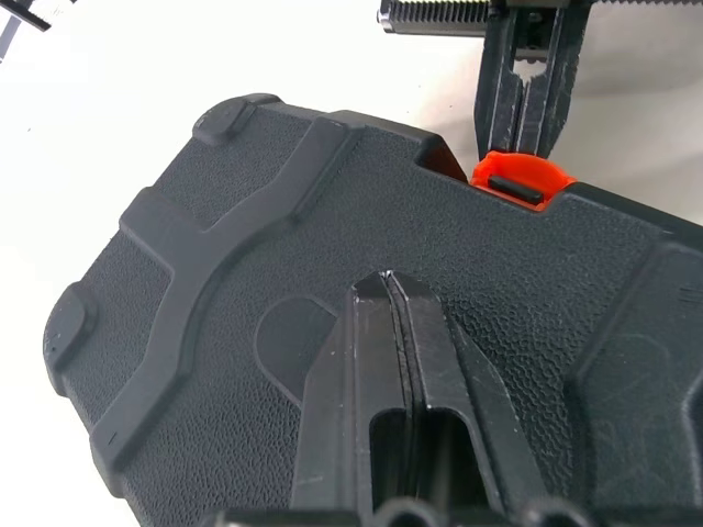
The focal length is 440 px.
Answer this for the image: the spot at pixel (127, 477) closer to the camera than the spot at pixel (497, 382)?
Answer: no
How far back from the lens is the spot at pixel (492, 270)? Report lengths in meters.
Answer: 0.097 m
Which one is farther, camera-wise: the spot at pixel (369, 189) or the spot at pixel (225, 107)?
Answer: the spot at pixel (225, 107)
Give the depth of the spot at pixel (75, 399) relative to the camera. Report lengths in meters.
Answer: 0.139 m
From the camera, how far is the spot at pixel (234, 138)? Report lengths in meters.
Answer: 0.155 m
I want to know how far the spot at pixel (225, 107) is from the spot at pixel (234, 138). Report lengths in meters.
Answer: 0.019 m
In the actual world, the spot at pixel (492, 270) is how far from the spot at pixel (497, 382)? Report lengths in meters.
Answer: 0.033 m
how far is the spot at pixel (127, 477) from the spot at pixel (75, 399) in real life
Report lengths in meters.
Answer: 0.042 m
